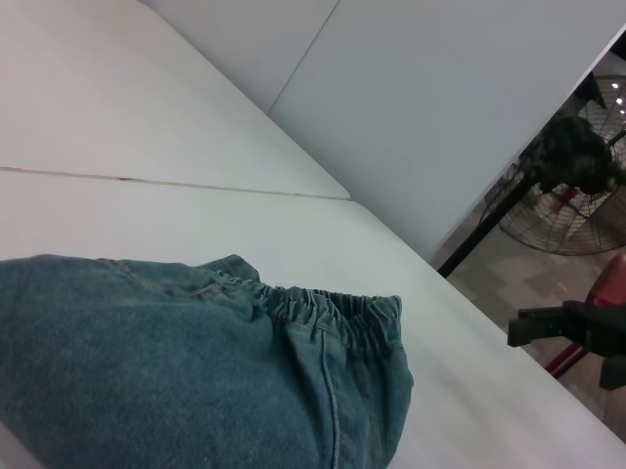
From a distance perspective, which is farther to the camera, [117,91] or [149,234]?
[117,91]

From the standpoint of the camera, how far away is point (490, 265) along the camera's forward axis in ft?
12.060

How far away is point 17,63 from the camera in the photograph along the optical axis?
589 millimetres

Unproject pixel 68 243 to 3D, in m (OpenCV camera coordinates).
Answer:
(-0.160, 0.004, 0.405)

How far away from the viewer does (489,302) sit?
10.289ft

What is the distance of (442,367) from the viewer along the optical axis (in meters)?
0.604

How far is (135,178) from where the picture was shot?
1.773 feet

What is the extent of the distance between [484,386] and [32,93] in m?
0.530

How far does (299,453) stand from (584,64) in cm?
68.9

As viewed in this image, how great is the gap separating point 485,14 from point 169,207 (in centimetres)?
56.3

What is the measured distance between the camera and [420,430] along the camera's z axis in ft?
1.576

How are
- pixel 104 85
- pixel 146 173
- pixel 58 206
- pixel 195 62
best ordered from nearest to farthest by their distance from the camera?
1. pixel 58 206
2. pixel 146 173
3. pixel 104 85
4. pixel 195 62

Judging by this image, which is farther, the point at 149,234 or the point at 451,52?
the point at 451,52

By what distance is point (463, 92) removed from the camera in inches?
34.24

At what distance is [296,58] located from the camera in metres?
1.000

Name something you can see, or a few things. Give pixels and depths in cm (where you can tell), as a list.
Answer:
- waist (334,311)
- standing fan (576,166): 147.8 cm

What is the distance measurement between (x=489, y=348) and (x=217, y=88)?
1.872 ft

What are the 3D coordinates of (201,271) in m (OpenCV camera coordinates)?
(-0.077, 0.025, 0.441)
